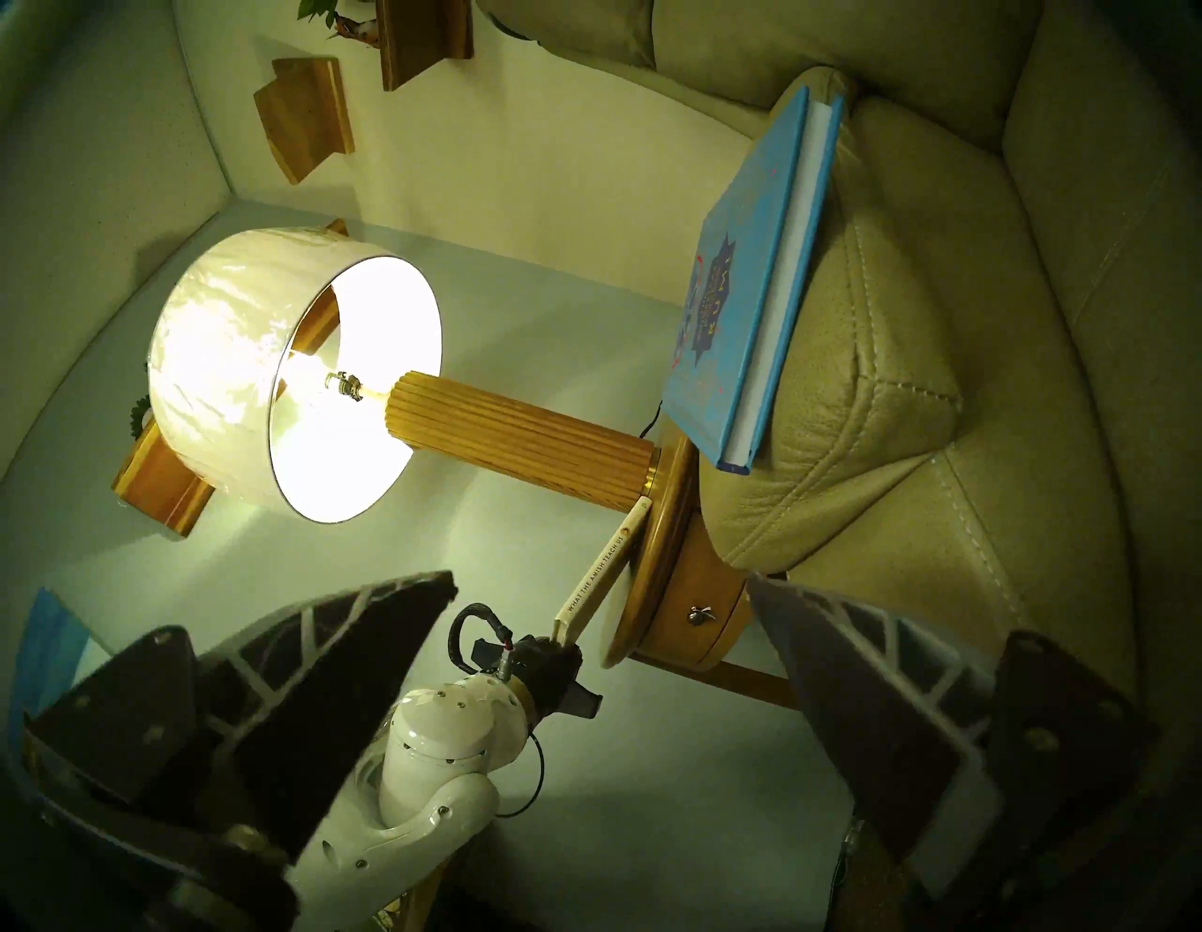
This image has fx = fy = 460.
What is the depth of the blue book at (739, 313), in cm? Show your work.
Real span ≈ 15.8 cm
Opposite edges: (707, 458), (787, 106)
Apparent span = √((787 − 707)² + (458 − 106)²) = 361 px
Depth = focal length × real span ÷ apparent span = 460 × 15.8 ÷ 361 = 20.1 cm
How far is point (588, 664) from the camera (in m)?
0.909
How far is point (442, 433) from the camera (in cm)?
69.2
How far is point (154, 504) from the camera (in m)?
0.864
